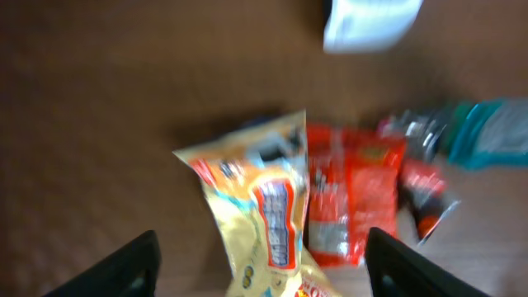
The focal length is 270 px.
Input: Please say which way the snack bag near (355, 157) must be moved horizontally for it to be centred in this photo.
Output: Left.
Input: To reach the snack bag near (355, 157), does the yellow chip bag near (250, 165) need to go left or right, judging by the image?
Output: Right.
